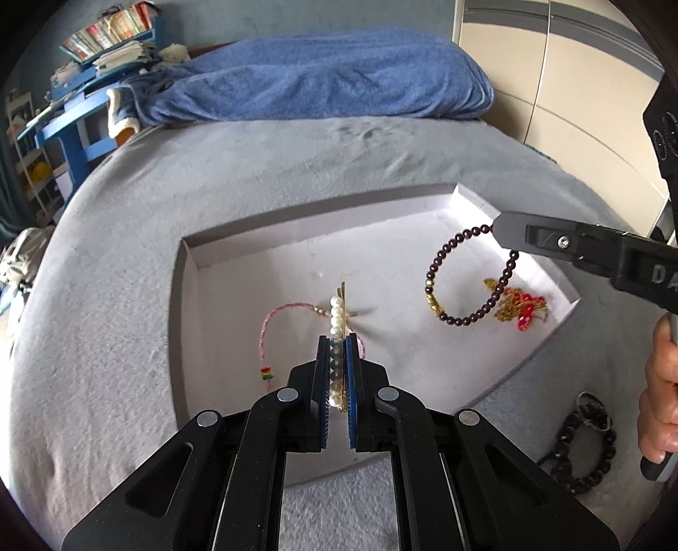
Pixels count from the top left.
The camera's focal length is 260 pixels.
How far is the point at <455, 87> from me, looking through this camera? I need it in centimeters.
65.4 centimeters
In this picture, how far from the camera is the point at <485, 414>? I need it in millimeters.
132 millimeters
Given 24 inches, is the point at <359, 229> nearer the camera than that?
Yes
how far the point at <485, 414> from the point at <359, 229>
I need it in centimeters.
19.3 centimeters
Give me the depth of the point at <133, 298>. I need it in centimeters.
18.2 centimeters
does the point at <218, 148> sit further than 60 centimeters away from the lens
No
